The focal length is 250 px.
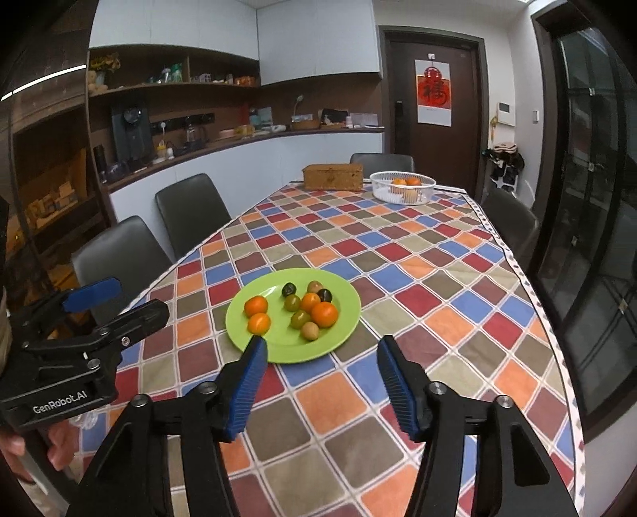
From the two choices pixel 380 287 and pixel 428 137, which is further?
pixel 428 137

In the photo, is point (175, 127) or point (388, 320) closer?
point (388, 320)

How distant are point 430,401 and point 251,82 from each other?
7.981 ft

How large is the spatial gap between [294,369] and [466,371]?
0.241m

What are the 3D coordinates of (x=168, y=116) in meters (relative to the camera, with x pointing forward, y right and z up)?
(1.186, -1.062, 1.087)

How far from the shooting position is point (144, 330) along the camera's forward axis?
0.110 m

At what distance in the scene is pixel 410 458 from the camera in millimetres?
199

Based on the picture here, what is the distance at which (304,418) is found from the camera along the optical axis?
25.4 centimetres

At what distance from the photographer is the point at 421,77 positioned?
159.3 centimetres

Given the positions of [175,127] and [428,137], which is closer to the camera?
[175,127]

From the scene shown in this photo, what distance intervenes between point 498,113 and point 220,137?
2.384m

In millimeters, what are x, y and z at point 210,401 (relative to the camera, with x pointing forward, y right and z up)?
(73, -40, -45)

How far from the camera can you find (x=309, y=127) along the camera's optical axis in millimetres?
1884

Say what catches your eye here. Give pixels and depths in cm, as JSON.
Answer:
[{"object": "wicker box", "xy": [332, 177], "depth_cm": 97.4}, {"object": "white basket", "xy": [382, 190], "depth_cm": 83.6}, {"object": "green plate", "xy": [342, 286], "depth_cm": 43.0}]

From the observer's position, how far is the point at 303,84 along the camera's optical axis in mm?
1773

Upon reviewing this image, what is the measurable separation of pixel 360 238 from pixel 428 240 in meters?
0.180

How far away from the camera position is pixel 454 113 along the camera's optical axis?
169.7cm

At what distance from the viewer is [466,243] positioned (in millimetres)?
572
